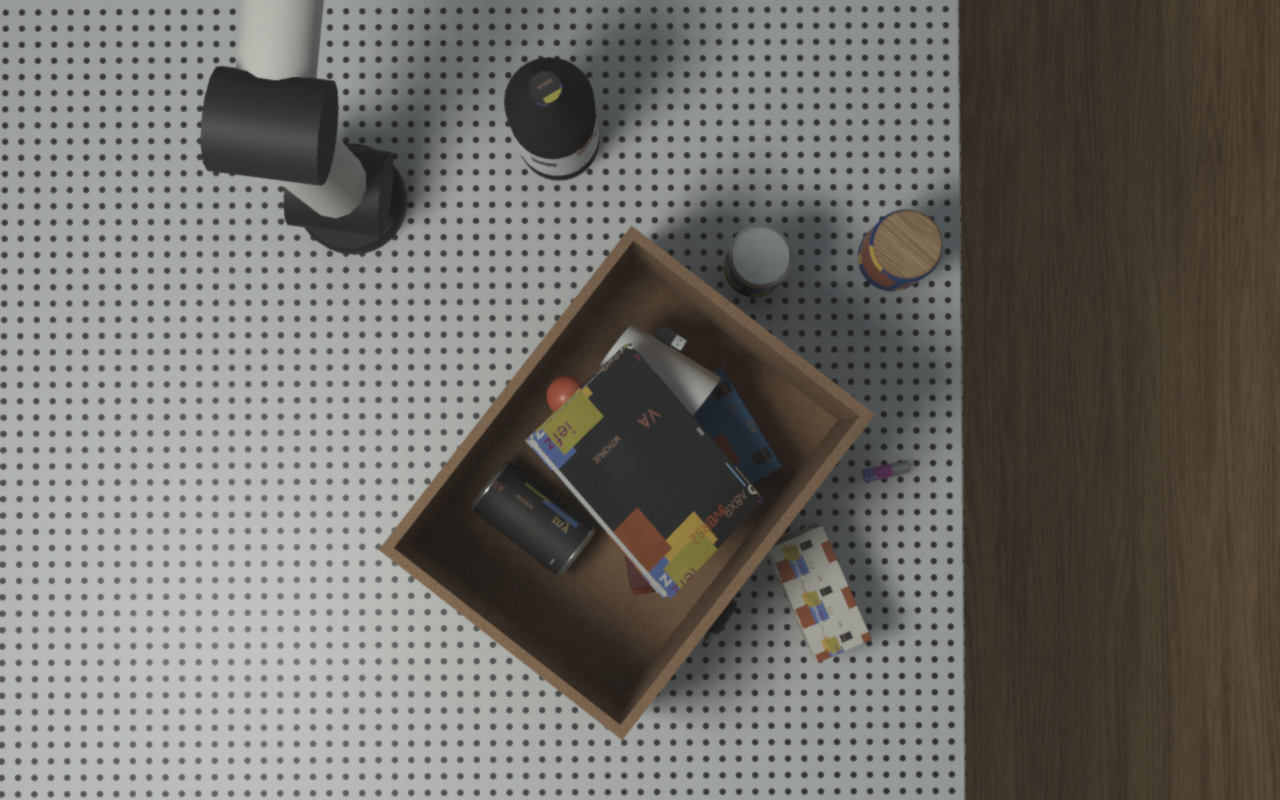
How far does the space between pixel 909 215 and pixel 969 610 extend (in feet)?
3.01

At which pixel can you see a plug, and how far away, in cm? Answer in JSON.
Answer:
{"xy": [720, 621], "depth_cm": 211.1}

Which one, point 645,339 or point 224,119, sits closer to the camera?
point 224,119

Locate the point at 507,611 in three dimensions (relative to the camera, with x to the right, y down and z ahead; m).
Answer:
(-0.141, 0.225, 2.092)

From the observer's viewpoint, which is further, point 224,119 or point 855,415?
point 855,415

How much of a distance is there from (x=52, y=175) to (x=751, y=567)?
882 millimetres

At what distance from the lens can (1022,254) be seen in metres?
2.77

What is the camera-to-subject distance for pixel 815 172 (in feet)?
7.02

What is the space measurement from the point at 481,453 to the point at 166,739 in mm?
464

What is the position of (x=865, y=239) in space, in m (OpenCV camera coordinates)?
(0.238, -0.169, 2.071)

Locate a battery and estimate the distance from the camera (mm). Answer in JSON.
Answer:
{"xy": [886, 471], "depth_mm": 2116}

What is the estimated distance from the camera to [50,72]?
214.2cm

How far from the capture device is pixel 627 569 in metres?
2.12

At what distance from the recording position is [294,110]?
161.2cm

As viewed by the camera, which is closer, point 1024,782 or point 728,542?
point 728,542

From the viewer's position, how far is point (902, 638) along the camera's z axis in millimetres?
2125

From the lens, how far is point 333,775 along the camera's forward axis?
2.12m

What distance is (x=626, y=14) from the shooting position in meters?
2.14

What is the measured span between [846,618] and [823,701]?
12.4cm
